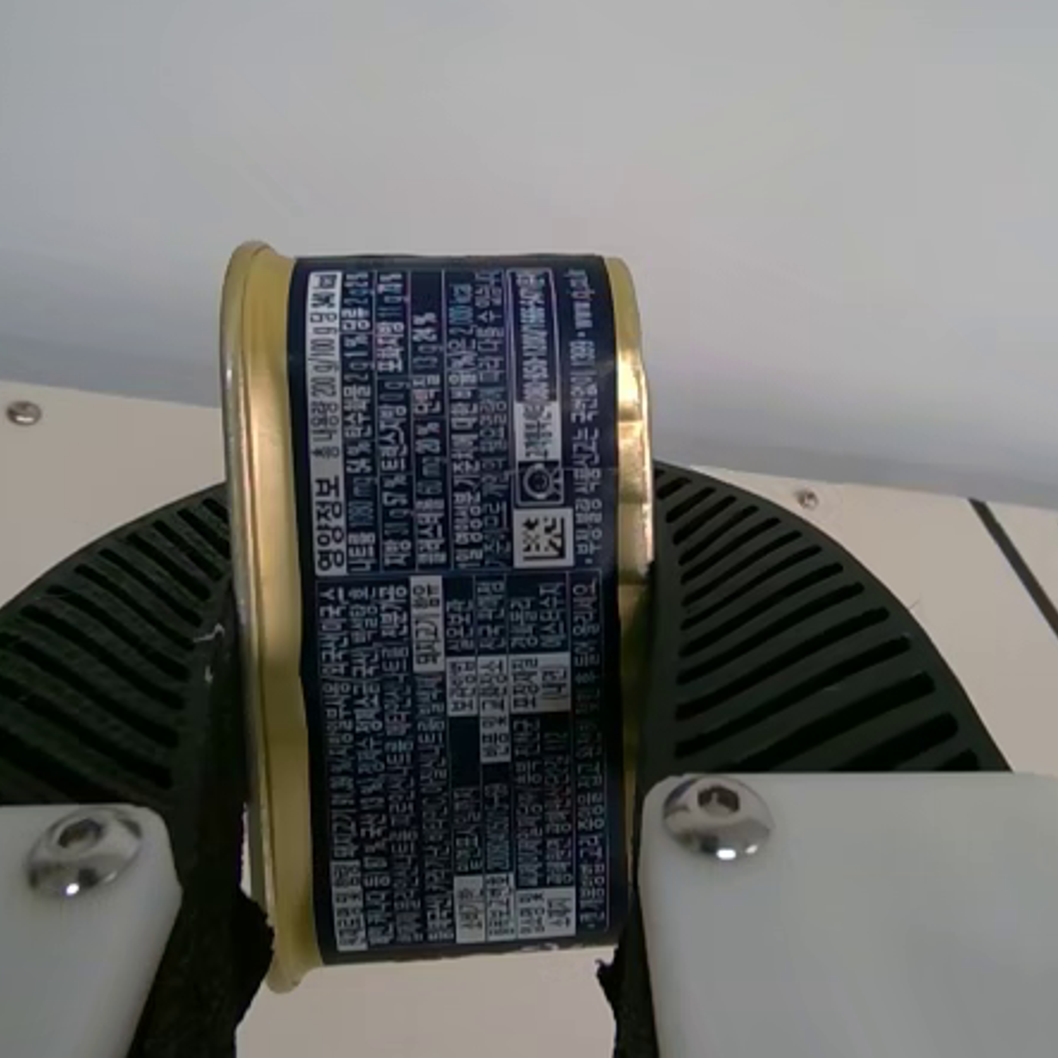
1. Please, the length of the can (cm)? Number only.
7.9
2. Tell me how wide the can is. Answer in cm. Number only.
4.4
